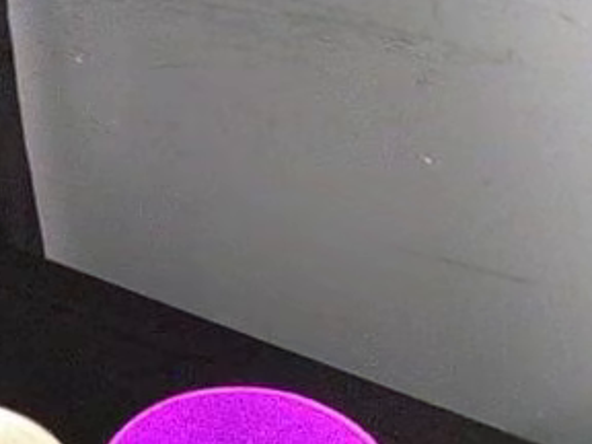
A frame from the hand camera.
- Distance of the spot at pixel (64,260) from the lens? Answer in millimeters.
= 1025
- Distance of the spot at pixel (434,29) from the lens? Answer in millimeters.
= 714
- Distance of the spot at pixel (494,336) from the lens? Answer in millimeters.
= 785
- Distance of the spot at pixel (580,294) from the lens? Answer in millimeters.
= 734
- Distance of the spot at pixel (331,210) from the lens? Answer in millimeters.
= 816
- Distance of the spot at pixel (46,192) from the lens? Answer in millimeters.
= 999
